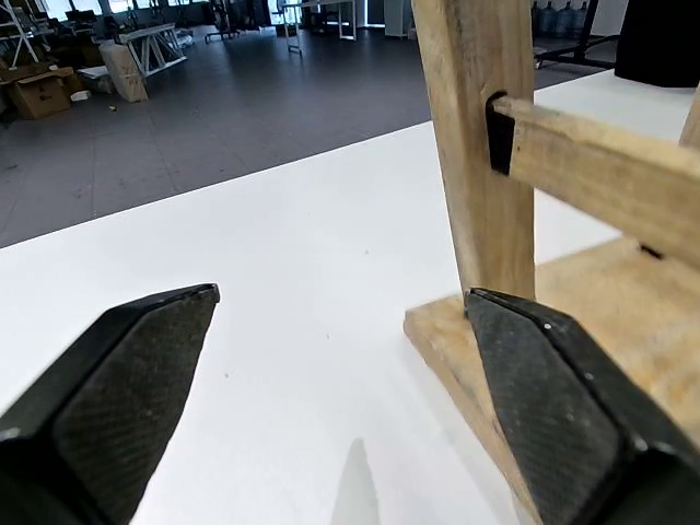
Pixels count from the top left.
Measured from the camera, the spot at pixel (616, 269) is 0.223 metres away.
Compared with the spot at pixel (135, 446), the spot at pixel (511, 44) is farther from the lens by 0.048 metres.
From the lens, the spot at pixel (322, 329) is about 0.224 metres away.
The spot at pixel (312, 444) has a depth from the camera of 0.170 metres.
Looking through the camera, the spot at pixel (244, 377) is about 0.201 metres away.
